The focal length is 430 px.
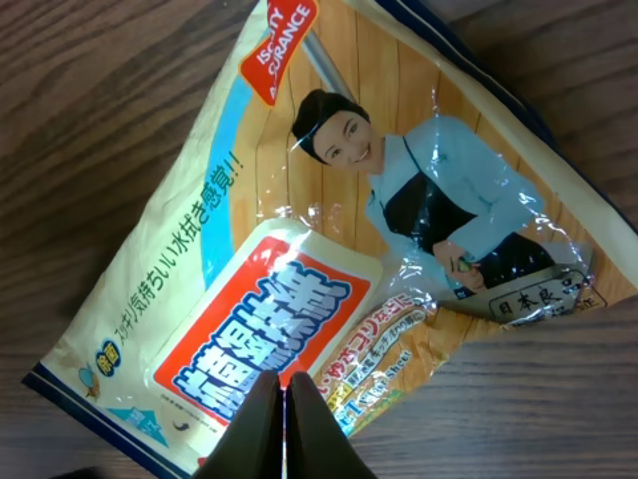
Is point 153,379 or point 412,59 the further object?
point 153,379

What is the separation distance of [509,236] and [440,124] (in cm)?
4.4

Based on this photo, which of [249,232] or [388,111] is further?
[249,232]

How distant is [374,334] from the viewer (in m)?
0.172

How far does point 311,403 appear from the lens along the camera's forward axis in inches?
3.01

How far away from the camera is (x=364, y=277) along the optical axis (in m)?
0.160

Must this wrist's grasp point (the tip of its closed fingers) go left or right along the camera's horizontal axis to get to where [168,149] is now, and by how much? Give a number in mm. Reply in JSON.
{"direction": "left", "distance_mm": 50}

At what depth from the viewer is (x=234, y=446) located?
0.202 feet

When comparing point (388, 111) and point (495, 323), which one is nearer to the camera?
point (388, 111)

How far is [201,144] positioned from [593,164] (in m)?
0.126

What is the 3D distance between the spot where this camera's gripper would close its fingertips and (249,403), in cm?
1.9

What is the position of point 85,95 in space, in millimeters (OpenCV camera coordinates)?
(-91, -56, 160)

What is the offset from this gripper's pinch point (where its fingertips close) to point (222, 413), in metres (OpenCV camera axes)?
(-0.039, 0.050, 0.112)

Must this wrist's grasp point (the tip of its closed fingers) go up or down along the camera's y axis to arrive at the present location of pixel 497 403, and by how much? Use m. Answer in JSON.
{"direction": "down", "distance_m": 0.032}

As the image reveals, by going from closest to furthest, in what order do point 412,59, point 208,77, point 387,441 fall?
1. point 412,59
2. point 208,77
3. point 387,441

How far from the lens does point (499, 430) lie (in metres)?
0.185

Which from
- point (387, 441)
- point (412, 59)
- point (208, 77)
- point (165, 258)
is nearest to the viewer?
point (412, 59)

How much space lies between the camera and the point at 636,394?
165 millimetres

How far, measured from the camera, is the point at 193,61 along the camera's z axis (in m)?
0.146

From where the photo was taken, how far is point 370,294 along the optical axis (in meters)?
0.163

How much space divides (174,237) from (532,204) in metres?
0.128

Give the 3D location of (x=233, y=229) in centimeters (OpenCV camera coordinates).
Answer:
(-3.2, -0.4, 16.0)

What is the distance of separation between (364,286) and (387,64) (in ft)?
0.252

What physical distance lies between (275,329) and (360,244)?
0.170 ft

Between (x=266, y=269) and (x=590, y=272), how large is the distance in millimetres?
108

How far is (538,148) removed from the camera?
0.440 feet

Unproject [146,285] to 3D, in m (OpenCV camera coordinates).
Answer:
(-0.076, 0.020, 0.184)
